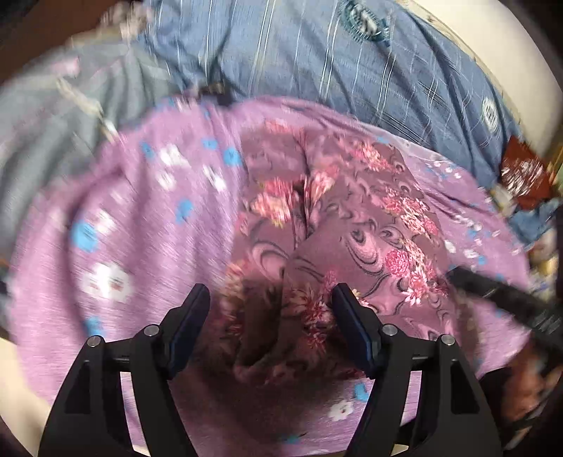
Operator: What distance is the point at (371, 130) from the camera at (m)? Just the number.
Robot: 0.418
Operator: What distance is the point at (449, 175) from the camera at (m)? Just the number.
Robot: 0.415
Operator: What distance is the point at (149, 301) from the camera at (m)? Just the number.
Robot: 0.117
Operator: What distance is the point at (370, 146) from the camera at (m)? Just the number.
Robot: 0.259
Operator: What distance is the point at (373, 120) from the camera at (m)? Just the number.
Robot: 0.421
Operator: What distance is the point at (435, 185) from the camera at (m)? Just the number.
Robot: 0.332
